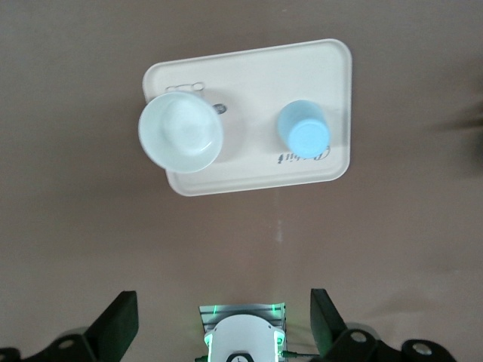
[request] gripper to the blue cup move?? left right up down fwd back
[reply] 8.6 cm right, 11.6 cm up and 22.4 cm forward in the hand's frame.
